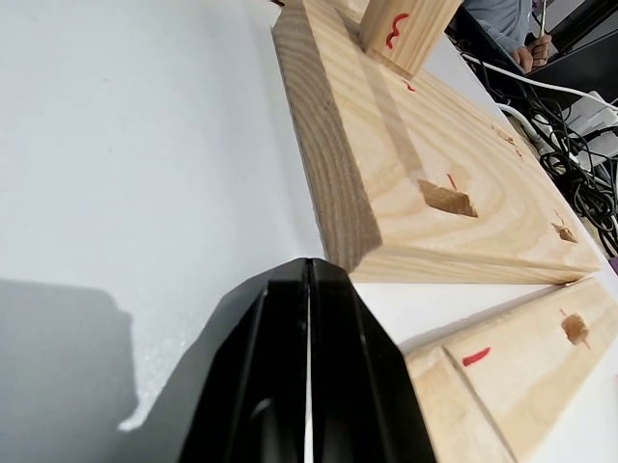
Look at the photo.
Looking at the spot at (250, 239) and the spot at (225, 106), the one further back is the spot at (225, 106).
The camera is separated from the spot at (322, 51) by 140 mm.
The spot at (250, 239) and the spot at (322, 51) are 101 mm apart.
Between the spot at (303, 122) and the spot at (41, 385), the greater distance from the camera belongs to the spot at (303, 122).
The camera is separated from the spot at (178, 115) by 111 mm.
The vector from the spot at (303, 122) to the spot at (458, 316) has a length of 119 mm.
distance from the spot at (178, 115) to the spot at (225, 106) is roughly 24 mm
Measured from the camera, the spot at (458, 316) is 139 mm away.
